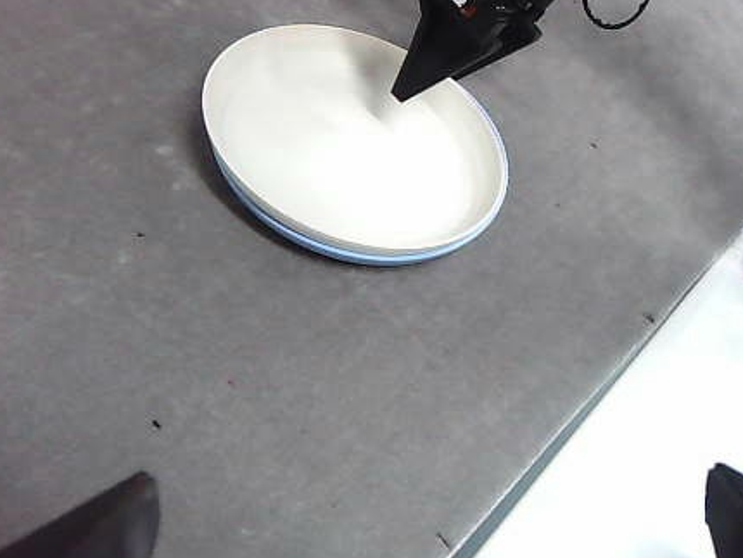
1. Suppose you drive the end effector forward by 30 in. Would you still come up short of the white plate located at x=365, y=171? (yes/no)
no
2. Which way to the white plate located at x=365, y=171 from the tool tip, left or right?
left
